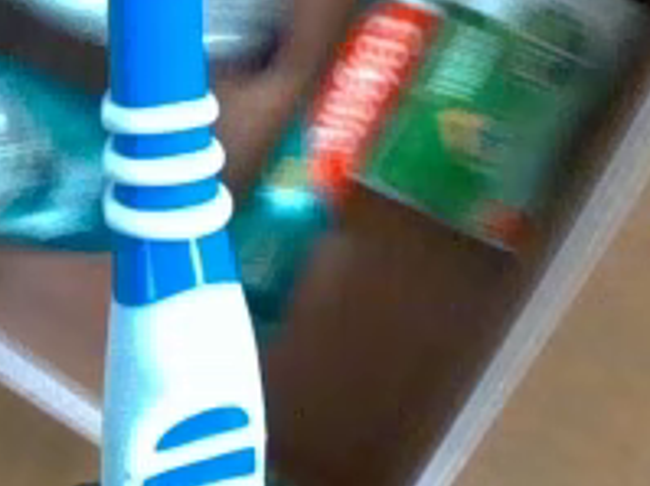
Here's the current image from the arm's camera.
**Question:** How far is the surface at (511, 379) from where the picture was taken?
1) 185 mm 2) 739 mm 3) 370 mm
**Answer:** 3

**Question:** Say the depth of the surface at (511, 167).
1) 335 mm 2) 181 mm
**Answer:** 1

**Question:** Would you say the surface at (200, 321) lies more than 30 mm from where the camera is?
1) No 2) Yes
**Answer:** 2

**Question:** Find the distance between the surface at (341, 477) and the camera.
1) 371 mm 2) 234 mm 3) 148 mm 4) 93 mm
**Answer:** 1

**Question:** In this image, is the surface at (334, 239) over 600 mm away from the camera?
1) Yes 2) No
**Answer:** 2

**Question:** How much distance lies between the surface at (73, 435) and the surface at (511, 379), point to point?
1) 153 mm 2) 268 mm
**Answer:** 1

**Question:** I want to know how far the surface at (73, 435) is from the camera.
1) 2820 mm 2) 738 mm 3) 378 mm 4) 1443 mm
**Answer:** 3

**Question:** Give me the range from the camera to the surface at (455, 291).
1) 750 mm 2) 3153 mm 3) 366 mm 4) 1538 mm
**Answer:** 3

